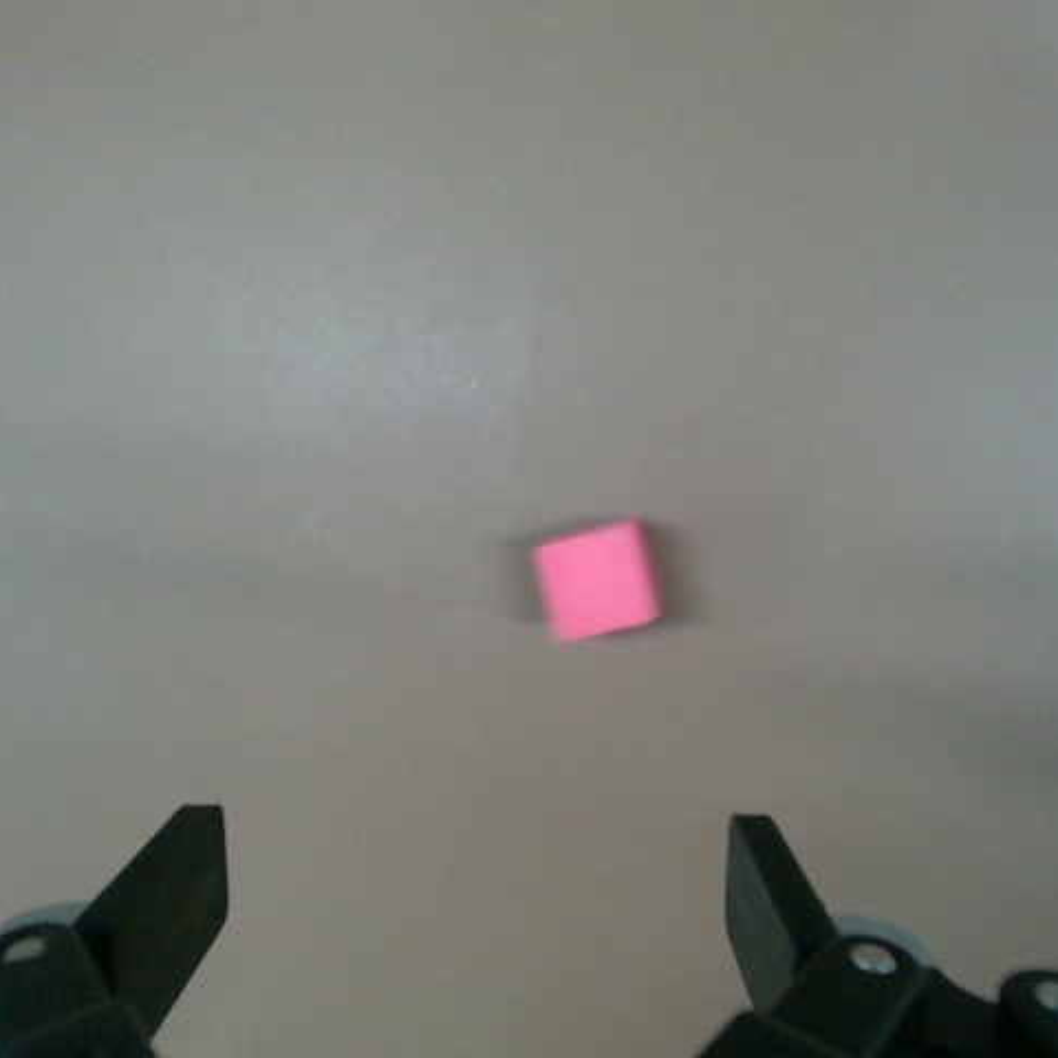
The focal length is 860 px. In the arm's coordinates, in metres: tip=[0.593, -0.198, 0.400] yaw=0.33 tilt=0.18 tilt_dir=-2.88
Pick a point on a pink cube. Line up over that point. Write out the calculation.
Pink cube: at (596, 580)
Where the gripper would land: (622, 599)
Gap right in the picture ≈ -0.015 m
Gap up in the picture ≈ 0.011 m
Picture right, in the arm's axes = (cos(yaw), sin(yaw)) = (cos(0.33), sin(0.33)) = (0.946, 0.324)
Picture up, in the arm's axes = (-sin(yaw), cos(yaw)) = (-0.324, 0.946)
Move = gap right × picture right + gap up × picture up = -0.015 × (0.946, 0.324) + 0.011 × (-0.324, 0.946) = (-0.018, 0.006) m
Target = tip + move = (0.593, -0.198) + (-0.018, 0.006) = (0.575, -0.192) m
Length of the move = √((-0.018)² + 0.006²) = 0.019 m
Lined up to begin with (within 0.02 m)? 0.019 < 0.02, so yes
